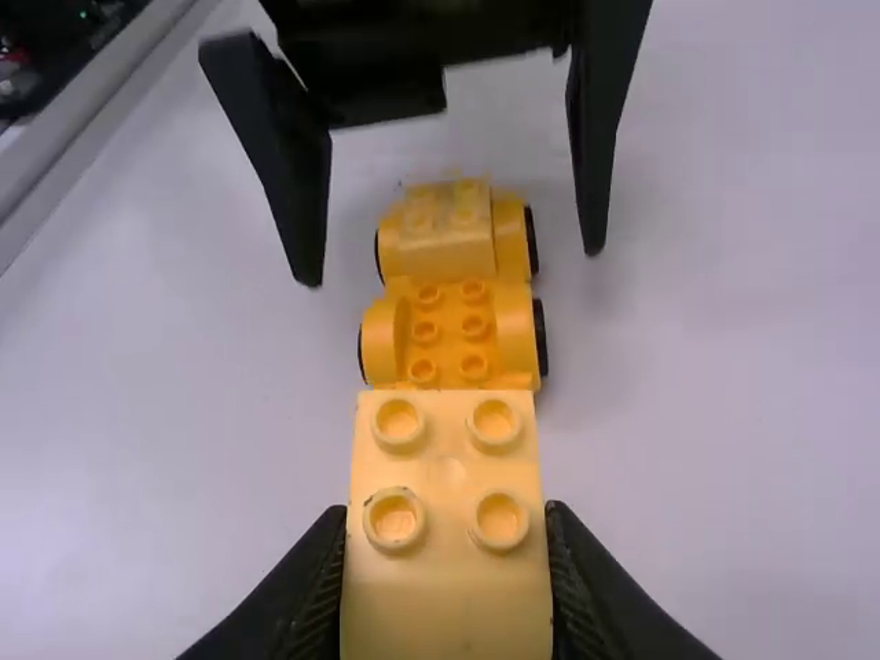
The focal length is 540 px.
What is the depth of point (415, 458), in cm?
8.9
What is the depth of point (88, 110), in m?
0.366
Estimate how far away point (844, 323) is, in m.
0.174
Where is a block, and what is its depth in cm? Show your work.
Location: (447, 571)
Opposite edges: (347, 525), (543, 525)
Apparent span = 543 - 347 = 196 px
Physical span ~ 3.0 cm
Distance = focal length * physical span / apparent span = 540 * 3.0 / 196 = 8.3 cm
